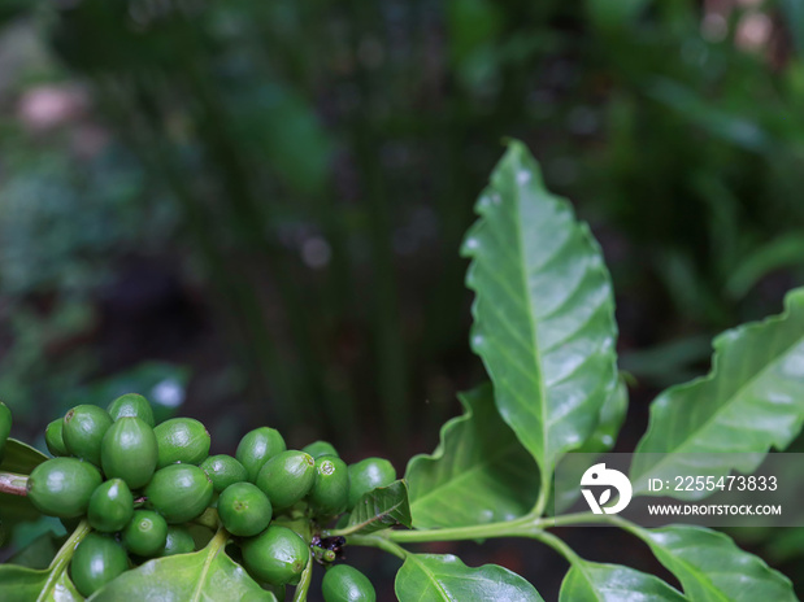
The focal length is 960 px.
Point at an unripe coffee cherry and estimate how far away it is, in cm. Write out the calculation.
Position in the image: (62, 487)
Edges: (27, 494), (101, 478)
Apparent size = √((101 − 27)² + (494 − 478)²) = 76 px
True size ≈ 1.3 cm
Depth = focal length × true size ÷ apparent size = 960 × 1.3 ÷ 76 = 16.4 cm
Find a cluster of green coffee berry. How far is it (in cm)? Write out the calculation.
Position in the image: (183, 488)
Edges: (27, 480), (391, 480)
Apparent size = 391 − 27 = 364 px
True size ≈ 6.7 cm
Depth = focal length × true size ÷ apparent size = 960 × 6.7 ÷ 364 = 17.7 cm
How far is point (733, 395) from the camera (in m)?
0.242
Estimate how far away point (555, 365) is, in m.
0.244
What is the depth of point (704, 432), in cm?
23.9
